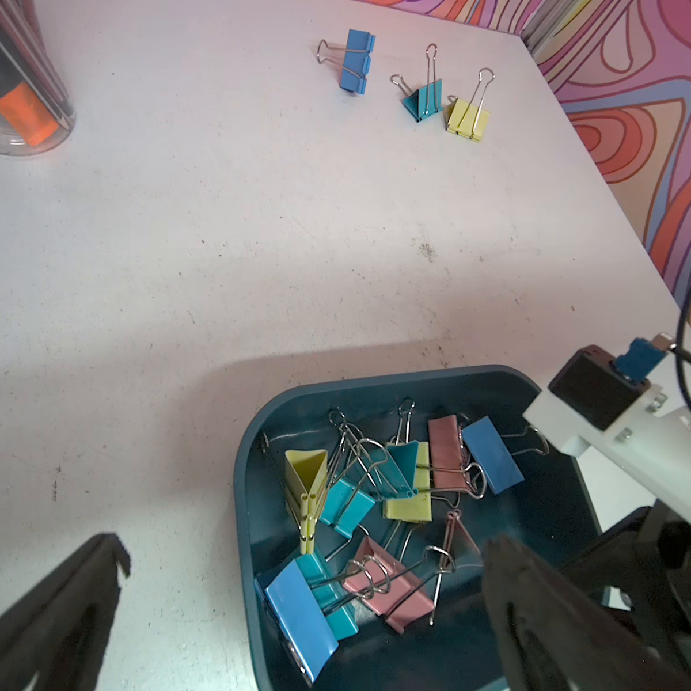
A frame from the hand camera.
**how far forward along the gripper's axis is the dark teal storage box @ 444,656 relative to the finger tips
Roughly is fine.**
0.06m

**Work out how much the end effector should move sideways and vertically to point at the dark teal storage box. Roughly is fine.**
0.09m to the right / 0.17m down

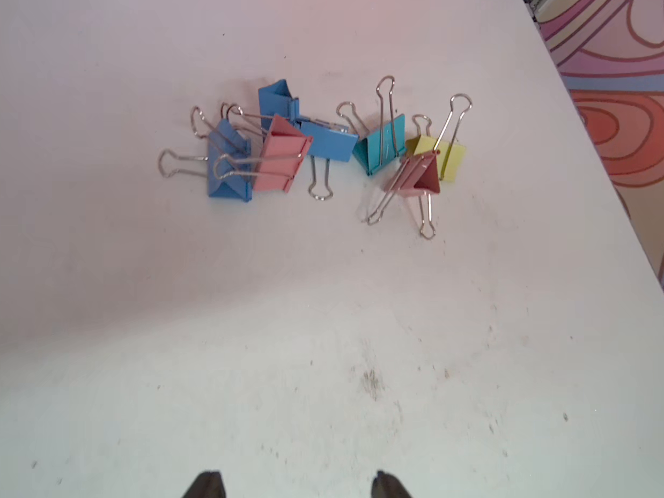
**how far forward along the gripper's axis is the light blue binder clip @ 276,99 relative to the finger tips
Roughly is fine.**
0.23m

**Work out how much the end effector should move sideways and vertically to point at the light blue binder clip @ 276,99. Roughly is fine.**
0.01m to the left / 0.09m up

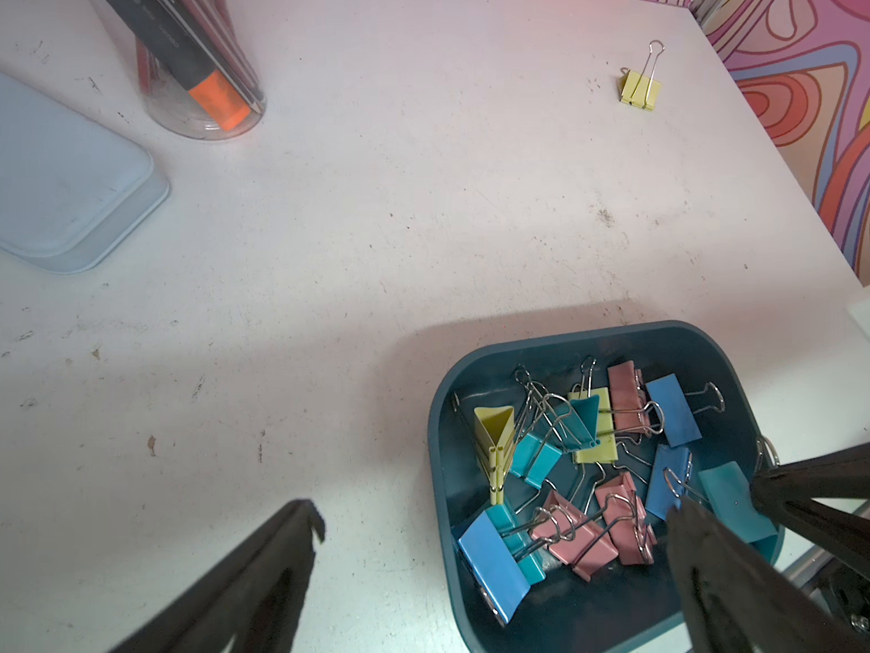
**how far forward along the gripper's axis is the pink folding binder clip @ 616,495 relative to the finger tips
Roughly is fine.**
0.11m

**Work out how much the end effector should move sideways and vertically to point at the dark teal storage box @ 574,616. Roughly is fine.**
0.05m to the right / 0.17m down

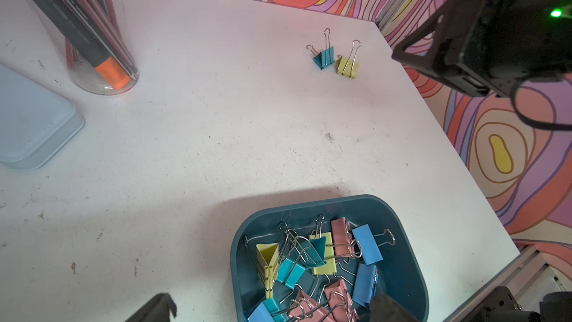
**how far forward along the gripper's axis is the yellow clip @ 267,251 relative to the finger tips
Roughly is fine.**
0.12m

